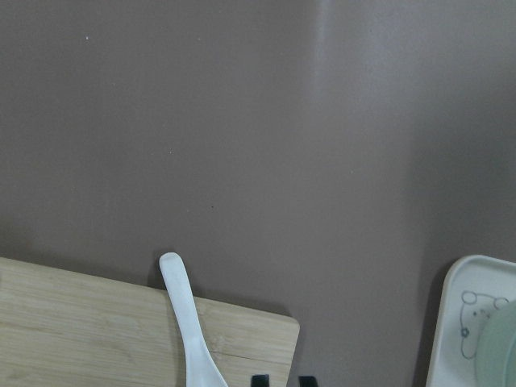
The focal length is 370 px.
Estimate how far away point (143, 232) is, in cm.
28.4
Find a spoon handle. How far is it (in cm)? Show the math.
Pixel: (171, 262)
Edges: (167, 253), (194, 339)
Size in the image = sqrt((194 - 167)^2 + (339 - 253)^2) = 90 px
Actual size: about 6.5 cm
Distance = focal length * actual size / size in the image = 370 * 6.5 / 90 = 26.7 cm
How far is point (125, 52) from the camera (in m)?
0.282
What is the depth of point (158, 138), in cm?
28.8
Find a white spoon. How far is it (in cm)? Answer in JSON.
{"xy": [203, 374], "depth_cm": 27.6}
